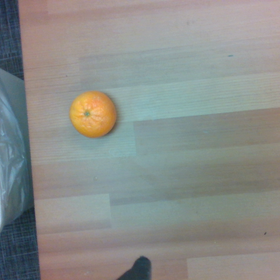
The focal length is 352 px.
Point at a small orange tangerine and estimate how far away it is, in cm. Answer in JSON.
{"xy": [93, 114], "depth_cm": 40.8}
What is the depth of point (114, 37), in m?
0.456
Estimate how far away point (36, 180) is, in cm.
44.9
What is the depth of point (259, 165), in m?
0.439
